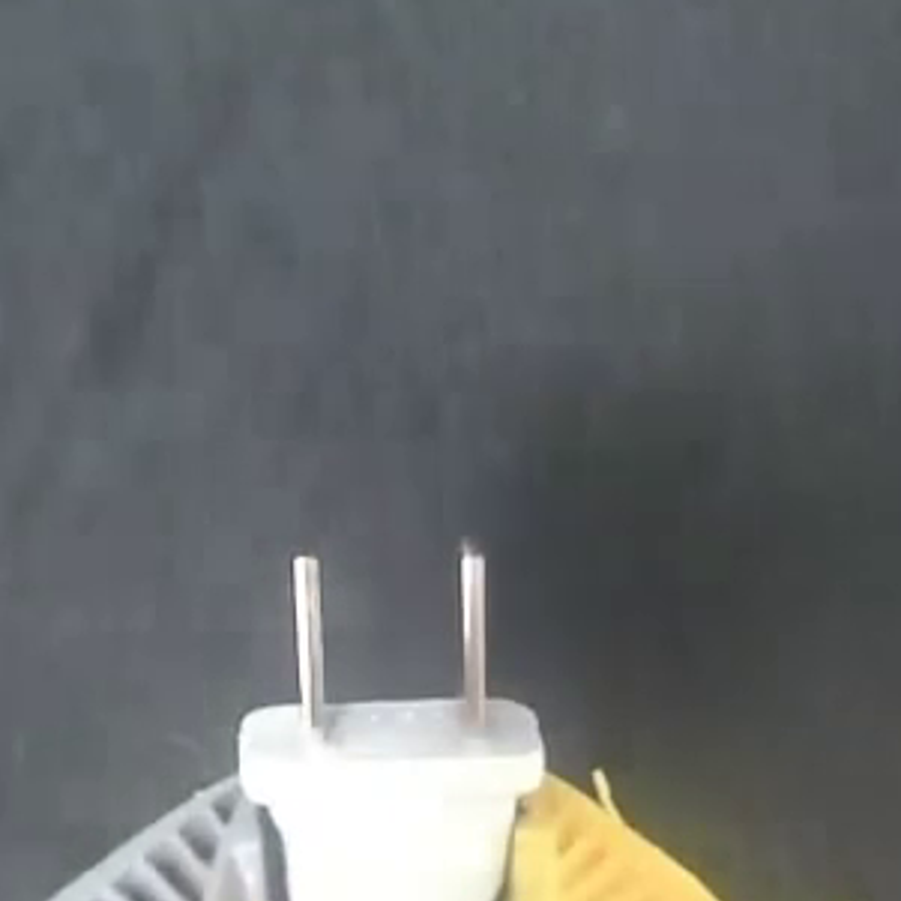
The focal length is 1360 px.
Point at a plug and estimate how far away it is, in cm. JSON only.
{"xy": [387, 797], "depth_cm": 11.8}
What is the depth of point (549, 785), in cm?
12.9
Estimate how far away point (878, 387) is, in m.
0.13
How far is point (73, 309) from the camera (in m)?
0.12
